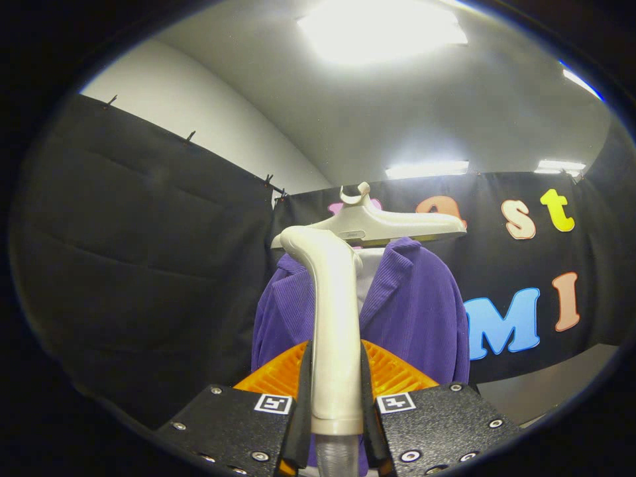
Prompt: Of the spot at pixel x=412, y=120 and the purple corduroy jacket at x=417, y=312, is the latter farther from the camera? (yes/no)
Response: No.

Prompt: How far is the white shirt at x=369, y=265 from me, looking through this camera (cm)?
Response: Looks like 32.9 cm.

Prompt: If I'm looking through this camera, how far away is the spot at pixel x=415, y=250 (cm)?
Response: Around 30.6 cm.

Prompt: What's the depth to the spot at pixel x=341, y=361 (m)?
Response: 0.095 m from the camera.

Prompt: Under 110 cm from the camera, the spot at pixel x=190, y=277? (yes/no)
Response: Yes.

